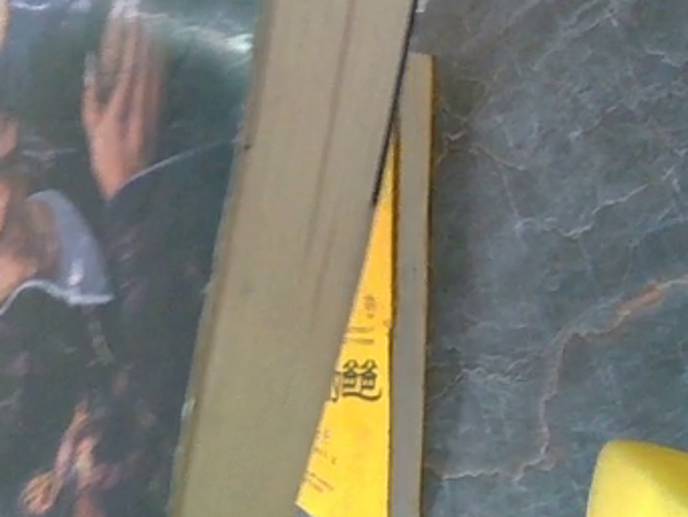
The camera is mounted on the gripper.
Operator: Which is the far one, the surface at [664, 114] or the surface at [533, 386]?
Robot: the surface at [533, 386]
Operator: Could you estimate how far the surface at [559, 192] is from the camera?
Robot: 10.6 inches
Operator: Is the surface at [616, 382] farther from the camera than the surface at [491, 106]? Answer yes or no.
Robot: no
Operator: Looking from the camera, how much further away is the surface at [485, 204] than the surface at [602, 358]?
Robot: 1.8 inches
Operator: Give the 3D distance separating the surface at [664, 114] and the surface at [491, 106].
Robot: 2.9 inches
